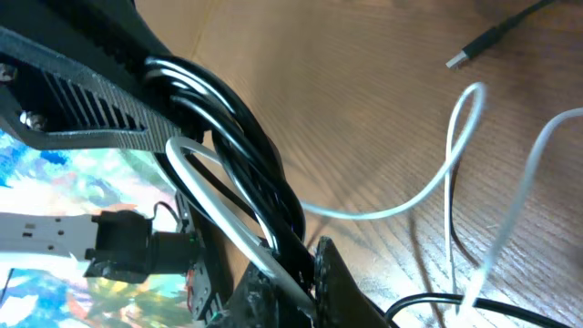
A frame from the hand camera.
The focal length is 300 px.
Estimate the distance between the camera and the spot at [366, 187]. Answer: approx. 25.0 centimetres
Guess how far the spot at [526, 107] is from the lens. Answer: approx. 16.8 centimetres
What's the depth to the spot at [52, 243]? Answer: approx. 34.5 centimetres
is the spot at [325, 119] more distant from the lens than the spot at [508, 217]
Reply YES or NO. Answer: YES
Now find how far the spot at [254, 32] is from the spot at [526, 107]. Answer: approx. 44.5 centimetres
Please compute the straight-line distance between the spot at [508, 217] and the spot at [366, 187]. Answer: approx. 10.3 centimetres
Depth estimate for the spot at [494, 59], please. Answer: approx. 18.8 centimetres
Depth to the spot at [254, 32], please. Answer: approx. 51.5 centimetres
